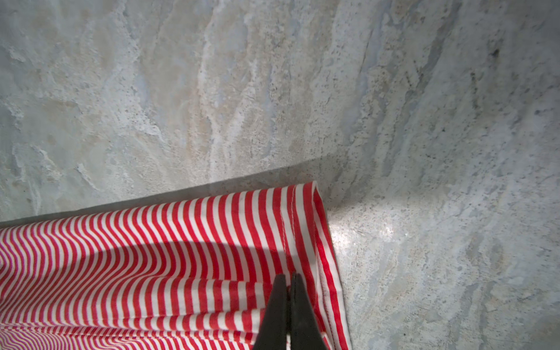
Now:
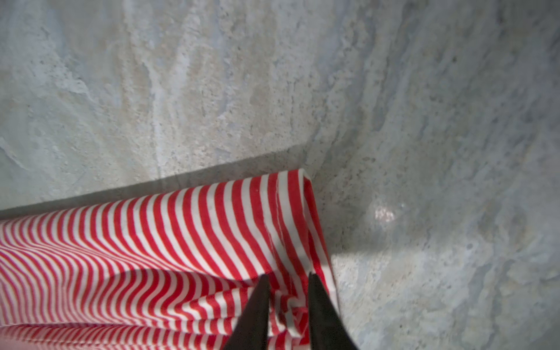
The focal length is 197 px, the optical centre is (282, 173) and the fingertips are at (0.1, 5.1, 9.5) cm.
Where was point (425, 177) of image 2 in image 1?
[423, 212]
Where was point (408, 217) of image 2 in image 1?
[410, 243]
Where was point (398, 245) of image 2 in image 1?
[402, 265]
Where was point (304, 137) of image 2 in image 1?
[329, 178]
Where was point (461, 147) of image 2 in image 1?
[450, 192]
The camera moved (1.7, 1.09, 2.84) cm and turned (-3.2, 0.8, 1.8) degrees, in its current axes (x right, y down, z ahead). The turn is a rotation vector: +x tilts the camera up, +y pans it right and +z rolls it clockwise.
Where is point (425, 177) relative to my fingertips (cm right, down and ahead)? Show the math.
Match in image 1: (423, 212)
Lens distortion: small, but non-square pixels can throw off triangulation
Depth by eye ≈ 8.9 cm
Right of the camera = (x − centre x) × depth ÷ focal length = (425 − 282) × 8.9 ÷ 197 = 6.5 cm
Down from the camera = (y − centre y) × depth ÷ focal length = (177 − 173) × 8.9 ÷ 197 = 0.2 cm
From the fingertips = (right, down, depth) − fingertips = (6.5, 0.2, 8.9) − (0.1, 5.1, 9.5) = (6.4, -4.9, -0.6) cm
Would the fingertips close on that exact spot? no
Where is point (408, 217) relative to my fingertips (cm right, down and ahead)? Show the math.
Match in image 1: (410, 243)
Lens distortion: small
Corrected for the turn = (410, 243) rotated by (3.2, -0.8, -1.8) degrees = (406, 226)
Shift in y = 226 − 217 = 9 px, too small to triangulate
Depth by eye ≈ 9.6 cm
Right of the camera = (x − centre x) × depth ÷ focal length = (408 − 282) × 9.6 ÷ 197 = 6.1 cm
Down from the camera = (y − centre y) × depth ÷ focal length = (217 − 173) × 9.6 ÷ 197 = 2.1 cm
From the fingertips = (right, down, depth) − fingertips = (6.1, 2.1, 9.6) − (0.1, 5.1, 9.5) = (6.0, -3.0, 0.1) cm
Would the fingertips close on that exact spot? no
